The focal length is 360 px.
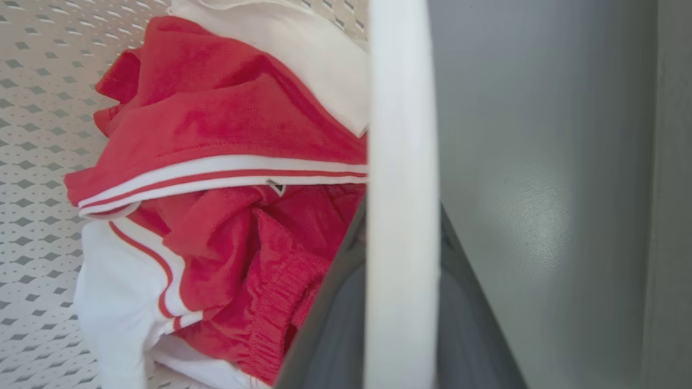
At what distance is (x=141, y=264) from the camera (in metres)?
0.20

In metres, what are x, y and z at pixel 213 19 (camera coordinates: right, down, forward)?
(-0.068, -0.091, 0.185)

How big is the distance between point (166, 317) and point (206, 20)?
0.15 meters

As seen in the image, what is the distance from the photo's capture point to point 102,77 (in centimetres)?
25.8

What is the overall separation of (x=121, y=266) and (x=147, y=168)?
0.221 feet

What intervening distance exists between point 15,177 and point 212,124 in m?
0.17

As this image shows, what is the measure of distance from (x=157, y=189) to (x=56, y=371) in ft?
0.40

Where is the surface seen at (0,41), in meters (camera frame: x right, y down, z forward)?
(-0.201, -0.089, 0.213)

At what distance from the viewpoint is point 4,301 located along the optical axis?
0.773 ft

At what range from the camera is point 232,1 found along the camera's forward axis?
18.2 cm

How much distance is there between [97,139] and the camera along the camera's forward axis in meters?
0.28

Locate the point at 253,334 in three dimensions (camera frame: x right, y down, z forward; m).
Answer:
(-0.042, 0.064, 0.174)

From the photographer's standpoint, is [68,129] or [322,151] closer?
[322,151]

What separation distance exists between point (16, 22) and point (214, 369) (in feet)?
0.73

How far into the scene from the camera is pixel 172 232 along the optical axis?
18.0 centimetres

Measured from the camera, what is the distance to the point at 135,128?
0.601 feet

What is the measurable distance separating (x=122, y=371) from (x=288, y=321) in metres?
0.09

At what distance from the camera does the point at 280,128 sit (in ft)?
0.60

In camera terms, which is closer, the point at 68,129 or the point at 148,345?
the point at 148,345

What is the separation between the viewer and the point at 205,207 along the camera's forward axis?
172mm
